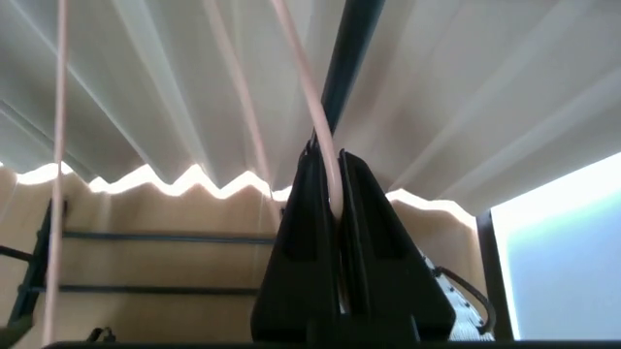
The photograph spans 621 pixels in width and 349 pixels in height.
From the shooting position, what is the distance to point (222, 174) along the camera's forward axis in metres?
1.040

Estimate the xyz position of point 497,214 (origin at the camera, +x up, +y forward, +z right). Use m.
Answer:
(-0.130, 1.033, 0.622)

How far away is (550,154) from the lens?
806mm

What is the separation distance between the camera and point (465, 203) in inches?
43.47

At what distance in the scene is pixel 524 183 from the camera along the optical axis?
2.957ft

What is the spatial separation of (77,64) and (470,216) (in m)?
1.256

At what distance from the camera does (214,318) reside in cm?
92.9

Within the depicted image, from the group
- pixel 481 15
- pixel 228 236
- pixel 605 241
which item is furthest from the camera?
pixel 228 236

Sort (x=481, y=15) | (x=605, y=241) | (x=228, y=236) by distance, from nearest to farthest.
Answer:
(x=481, y=15) < (x=605, y=241) < (x=228, y=236)

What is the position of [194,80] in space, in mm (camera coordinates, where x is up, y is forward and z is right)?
(200, 667, -241)

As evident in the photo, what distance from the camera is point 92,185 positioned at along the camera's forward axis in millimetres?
1009

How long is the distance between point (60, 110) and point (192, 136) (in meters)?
0.292

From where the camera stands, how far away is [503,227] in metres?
1.007

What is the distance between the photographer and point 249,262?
3.280 ft

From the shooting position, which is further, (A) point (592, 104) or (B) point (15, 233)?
(B) point (15, 233)

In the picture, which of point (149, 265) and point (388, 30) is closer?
point (388, 30)

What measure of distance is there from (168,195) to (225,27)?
2.204ft

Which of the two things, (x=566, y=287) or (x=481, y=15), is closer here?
(x=481, y=15)

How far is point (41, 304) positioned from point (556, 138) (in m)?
1.431

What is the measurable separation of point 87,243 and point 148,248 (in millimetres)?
178

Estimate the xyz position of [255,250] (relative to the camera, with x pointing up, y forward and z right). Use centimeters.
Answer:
(-24.2, 101.5, -16.9)

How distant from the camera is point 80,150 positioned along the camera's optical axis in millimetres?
882

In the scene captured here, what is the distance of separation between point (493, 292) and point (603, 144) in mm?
542
